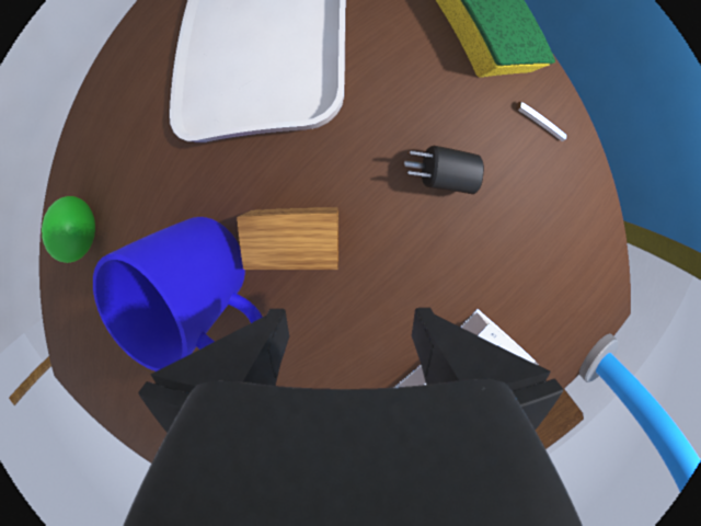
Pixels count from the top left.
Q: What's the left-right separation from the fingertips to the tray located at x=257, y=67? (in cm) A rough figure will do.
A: left: 7 cm
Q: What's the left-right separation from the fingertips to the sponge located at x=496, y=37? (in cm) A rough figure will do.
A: right: 10 cm
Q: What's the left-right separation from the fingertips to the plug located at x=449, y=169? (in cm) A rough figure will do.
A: right: 6 cm
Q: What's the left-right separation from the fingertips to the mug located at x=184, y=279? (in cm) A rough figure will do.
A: left: 9 cm
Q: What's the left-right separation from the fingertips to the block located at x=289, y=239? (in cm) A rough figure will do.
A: left: 4 cm
